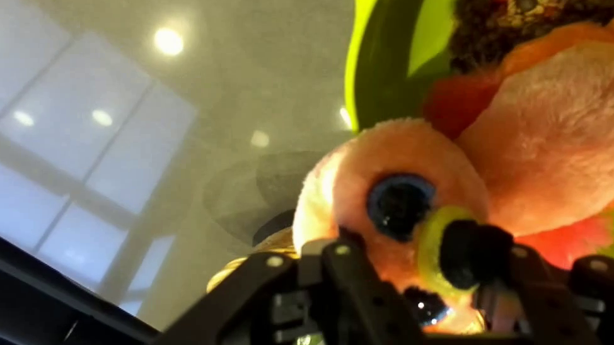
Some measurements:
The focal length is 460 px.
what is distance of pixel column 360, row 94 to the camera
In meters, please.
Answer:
0.194 m
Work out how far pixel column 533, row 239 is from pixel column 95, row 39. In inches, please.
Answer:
11.4 in
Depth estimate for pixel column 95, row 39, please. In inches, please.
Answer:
12.4 in
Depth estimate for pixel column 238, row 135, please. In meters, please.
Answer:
0.351 m
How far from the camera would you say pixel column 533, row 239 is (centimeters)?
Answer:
16.6 cm
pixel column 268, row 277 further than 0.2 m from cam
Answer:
No
